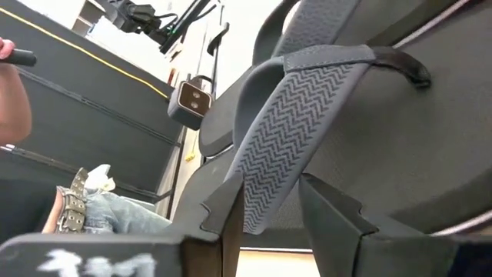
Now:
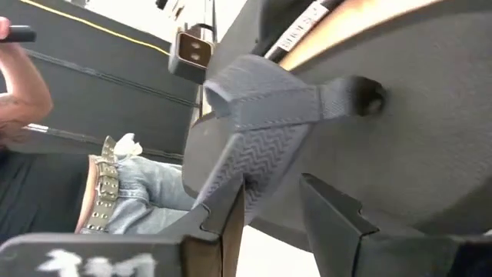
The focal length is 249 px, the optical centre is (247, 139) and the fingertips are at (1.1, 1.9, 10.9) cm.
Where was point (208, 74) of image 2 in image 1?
[205, 122]
